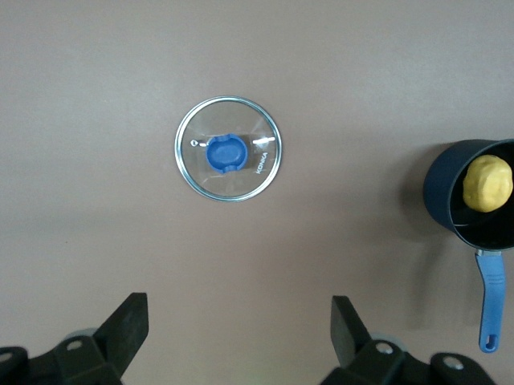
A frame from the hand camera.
If you pull the yellow potato toward the centre of the photo, on which side of it are you, right or left?
left
If the yellow potato and the blue knob swapped places, would the yellow potato end up farther right in the picture?
no
Is it false that the blue handle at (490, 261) sits left of the photo's centre?
yes
Which way should I push the blue knob to get it farther from the blue handle: right or left, from the camera's view?
left
Rejecting the object shown lower in the frame, which of the blue handle or the blue knob would be chosen?
the blue knob
